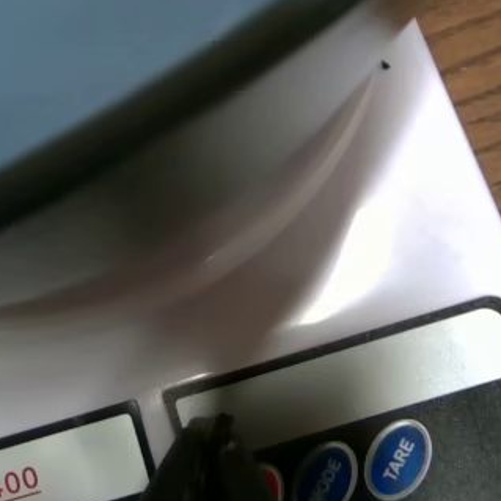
1. The TARE button at <398, 460> lands on which side, left or right, if the image is flipped top-to-bottom?
right
2. If a spotlight crossed the photo starting at the right edge, would it light the TARE button at <398, 460> after or before lighting the centre?
before
